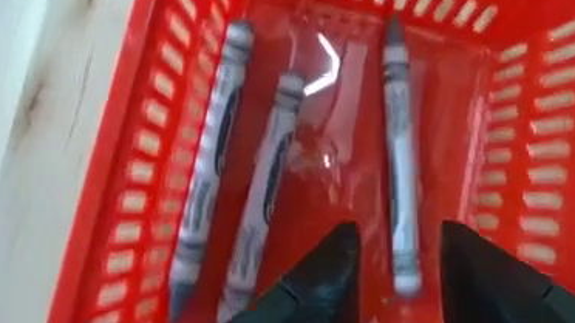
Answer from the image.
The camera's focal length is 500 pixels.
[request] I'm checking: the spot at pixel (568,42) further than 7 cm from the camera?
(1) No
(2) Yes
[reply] (2) Yes
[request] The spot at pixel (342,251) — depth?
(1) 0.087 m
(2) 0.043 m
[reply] (1) 0.087 m
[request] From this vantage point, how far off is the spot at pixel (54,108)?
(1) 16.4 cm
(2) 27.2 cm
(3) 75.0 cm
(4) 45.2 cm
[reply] (1) 16.4 cm
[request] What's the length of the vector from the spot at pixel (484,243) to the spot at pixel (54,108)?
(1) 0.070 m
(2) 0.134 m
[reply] (2) 0.134 m
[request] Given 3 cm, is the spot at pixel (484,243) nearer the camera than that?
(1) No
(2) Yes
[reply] (1) No
